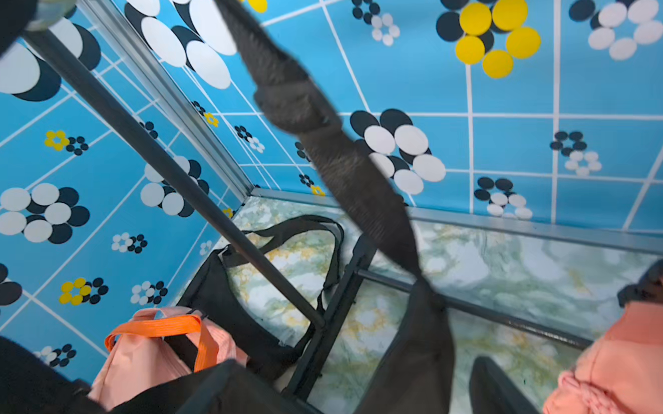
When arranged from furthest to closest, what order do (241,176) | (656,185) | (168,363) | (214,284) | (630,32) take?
(241,176), (214,284), (168,363), (656,185), (630,32)

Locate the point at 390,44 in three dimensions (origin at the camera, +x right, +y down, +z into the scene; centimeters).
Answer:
(7.6, -19.2, 40.9)

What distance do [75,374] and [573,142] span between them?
89.1cm

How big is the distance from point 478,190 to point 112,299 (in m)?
0.712

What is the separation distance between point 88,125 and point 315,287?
492 mm

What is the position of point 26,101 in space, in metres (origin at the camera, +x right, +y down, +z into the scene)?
(-0.487, -0.160, 0.552)

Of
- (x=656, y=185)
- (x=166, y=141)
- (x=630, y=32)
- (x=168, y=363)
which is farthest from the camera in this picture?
(x=166, y=141)

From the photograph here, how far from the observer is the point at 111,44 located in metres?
0.626

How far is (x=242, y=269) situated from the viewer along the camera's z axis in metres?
0.667

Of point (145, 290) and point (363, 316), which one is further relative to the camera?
point (145, 290)

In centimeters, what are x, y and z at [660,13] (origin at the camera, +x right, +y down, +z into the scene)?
(28.7, -15.8, 26.9)

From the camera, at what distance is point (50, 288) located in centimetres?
61.5

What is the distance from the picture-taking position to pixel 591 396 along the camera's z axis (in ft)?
0.812

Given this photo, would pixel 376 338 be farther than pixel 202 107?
No

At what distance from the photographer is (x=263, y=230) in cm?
72.0

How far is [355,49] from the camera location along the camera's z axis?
0.439 metres

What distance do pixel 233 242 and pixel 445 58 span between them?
0.317m

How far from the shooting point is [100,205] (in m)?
0.653

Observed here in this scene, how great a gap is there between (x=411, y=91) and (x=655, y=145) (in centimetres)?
27.8

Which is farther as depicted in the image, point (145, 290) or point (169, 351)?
point (145, 290)

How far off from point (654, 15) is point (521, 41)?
4.17 inches

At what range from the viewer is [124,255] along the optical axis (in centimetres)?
69.9

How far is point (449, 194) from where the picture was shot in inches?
21.65
